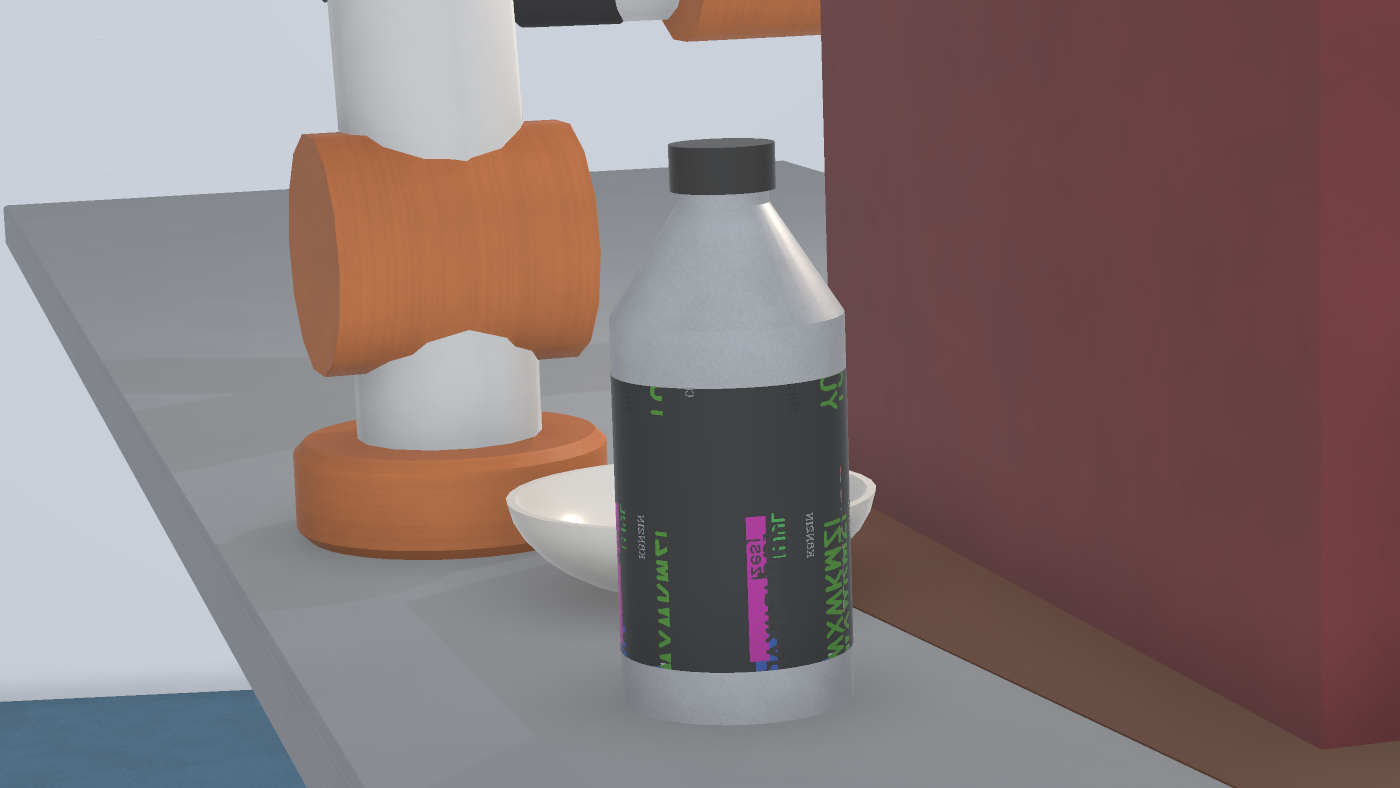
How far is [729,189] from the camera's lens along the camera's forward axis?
92.0 centimetres

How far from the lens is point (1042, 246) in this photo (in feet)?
3.411

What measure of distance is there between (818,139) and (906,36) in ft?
9.776

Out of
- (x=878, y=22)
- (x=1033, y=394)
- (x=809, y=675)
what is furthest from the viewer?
(x=878, y=22)

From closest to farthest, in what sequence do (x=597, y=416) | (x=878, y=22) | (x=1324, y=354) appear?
(x=1324, y=354), (x=878, y=22), (x=597, y=416)

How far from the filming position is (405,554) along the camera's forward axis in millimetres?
1153

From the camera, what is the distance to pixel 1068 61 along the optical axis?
100.8 centimetres

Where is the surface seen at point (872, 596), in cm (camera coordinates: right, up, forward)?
(5.6, -6.5, 107.4)

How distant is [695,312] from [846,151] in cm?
31.4

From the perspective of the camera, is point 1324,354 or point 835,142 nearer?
point 1324,354

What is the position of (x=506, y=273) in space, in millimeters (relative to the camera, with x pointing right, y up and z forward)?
(-67, 42, 1154)

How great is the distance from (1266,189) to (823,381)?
0.132m

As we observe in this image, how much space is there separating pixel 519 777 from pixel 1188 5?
11.07 inches

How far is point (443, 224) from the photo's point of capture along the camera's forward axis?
1146 mm

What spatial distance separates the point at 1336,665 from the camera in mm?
878

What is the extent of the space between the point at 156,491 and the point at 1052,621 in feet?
1.586

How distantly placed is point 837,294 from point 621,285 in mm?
627

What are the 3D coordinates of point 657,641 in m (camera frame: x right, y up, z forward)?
(-0.012, -0.069, 0.930)

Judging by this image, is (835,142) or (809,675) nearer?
(809,675)

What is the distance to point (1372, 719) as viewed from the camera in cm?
88.3

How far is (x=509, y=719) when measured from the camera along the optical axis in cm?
94.0

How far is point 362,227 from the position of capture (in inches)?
44.79

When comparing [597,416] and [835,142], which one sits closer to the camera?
[835,142]
